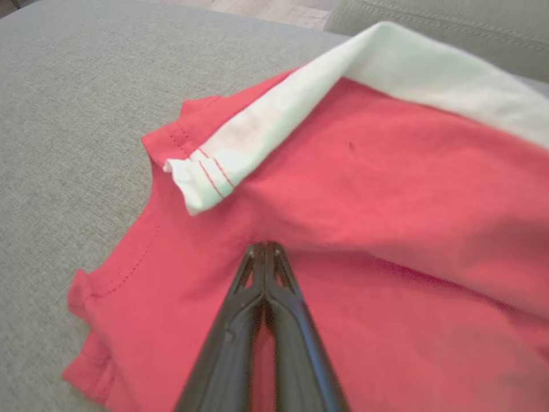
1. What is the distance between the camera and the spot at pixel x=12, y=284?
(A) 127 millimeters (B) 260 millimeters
A
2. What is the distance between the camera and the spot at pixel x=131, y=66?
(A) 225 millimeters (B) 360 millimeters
A
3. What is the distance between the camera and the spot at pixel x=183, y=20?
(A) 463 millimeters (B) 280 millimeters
B
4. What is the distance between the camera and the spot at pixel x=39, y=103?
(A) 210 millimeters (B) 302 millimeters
A
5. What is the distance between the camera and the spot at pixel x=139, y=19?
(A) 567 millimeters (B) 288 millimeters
B
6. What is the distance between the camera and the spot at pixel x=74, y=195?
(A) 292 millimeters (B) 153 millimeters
B
